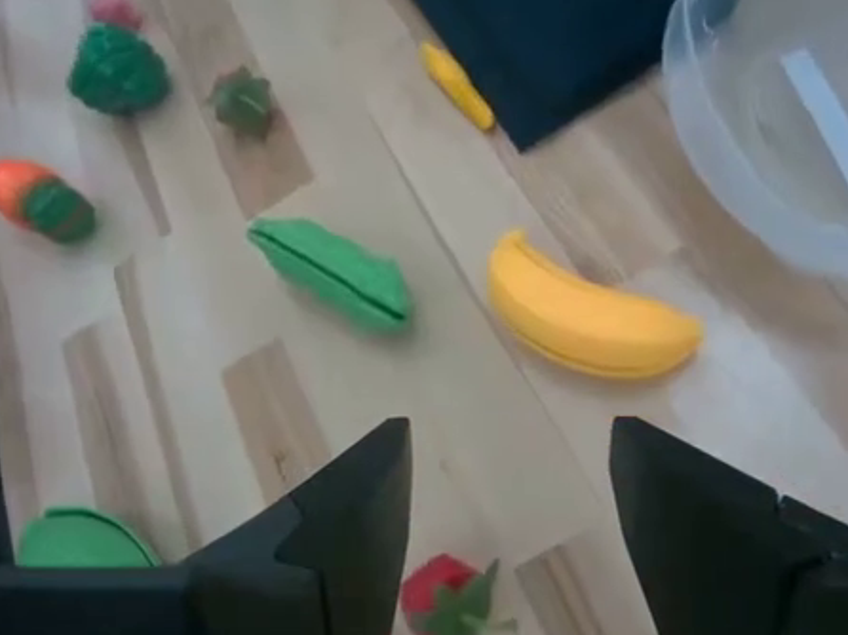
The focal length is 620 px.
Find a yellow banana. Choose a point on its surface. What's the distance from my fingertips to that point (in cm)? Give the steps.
Where the fingertips would meet: at (515, 440), depth ≈ 10.9 cm
Yellow banana: at (590, 326), depth ≈ 23.9 cm
Ahead = object depth - fingertip depth = 23.9 - 10.9 = 13.0 cm
Right of the fingertips ≈ 4.1 cm
Down from the fingertips ≈ -2.2 cm
Straight-line distance = √(ahead² + right² + down²) = √(13.0² + 4.1² + (-2.2)²) = 13.8 cm
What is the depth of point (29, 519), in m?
0.323
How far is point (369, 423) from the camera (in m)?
0.286
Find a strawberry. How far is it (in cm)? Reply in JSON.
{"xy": [449, 601], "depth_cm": 22.5}
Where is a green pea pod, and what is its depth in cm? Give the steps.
Position in the image: (333, 272)
Opposite edges: (316, 299), (347, 238)
Span in pixels = √((347 - 316)² + (299 - 238)²) = 68 px
Actual span ≈ 3.2 cm
Depth = focal length · actual span / span in pixels = 620 · 3.2 / 68 = 29.2 cm
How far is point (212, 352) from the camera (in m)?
0.323
